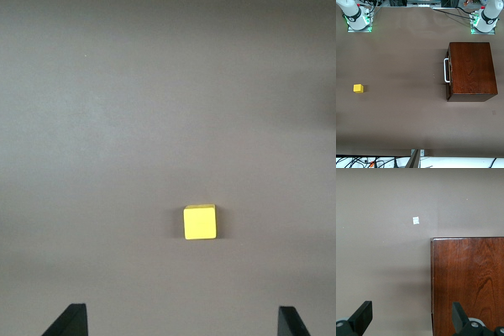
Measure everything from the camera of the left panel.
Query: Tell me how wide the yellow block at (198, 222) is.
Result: 5.4 centimeters
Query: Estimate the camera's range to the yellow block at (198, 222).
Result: 51.9 centimeters
